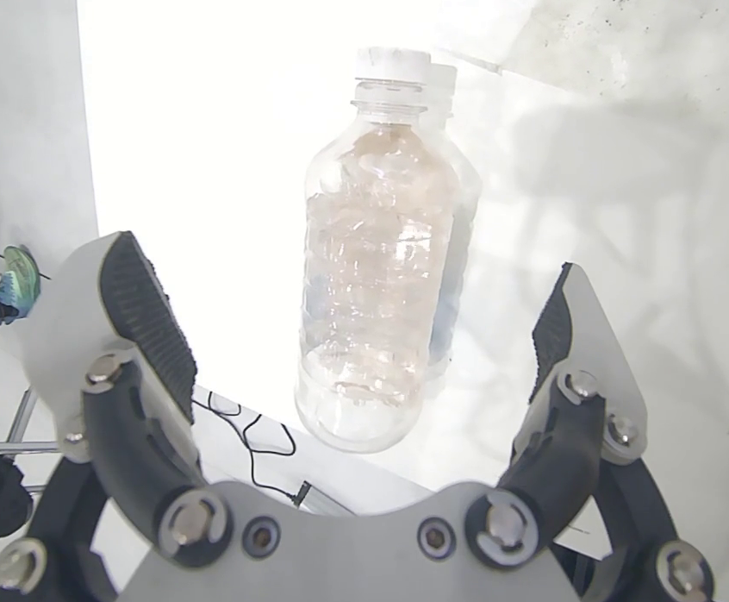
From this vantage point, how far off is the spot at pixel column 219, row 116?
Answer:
The depth is 0.225 m.
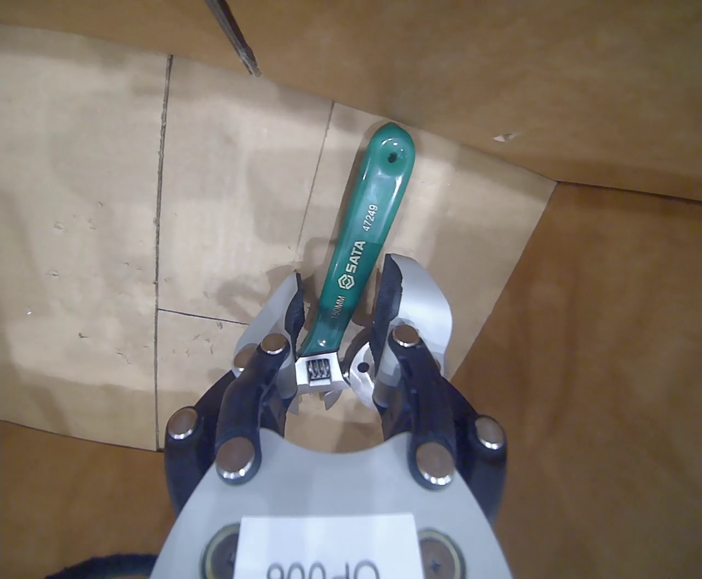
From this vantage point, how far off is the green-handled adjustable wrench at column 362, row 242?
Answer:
The depth is 0.114 m.
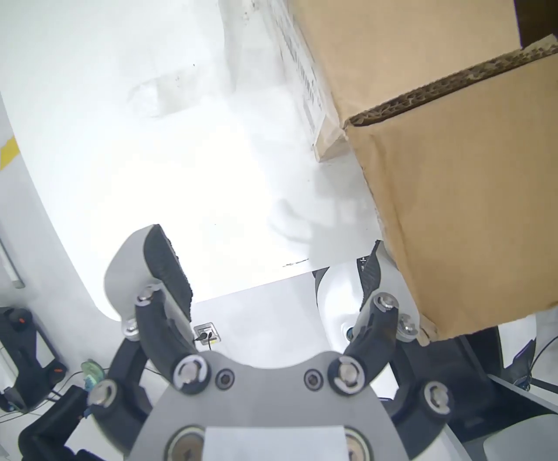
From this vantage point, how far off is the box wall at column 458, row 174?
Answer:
The depth is 0.086 m.
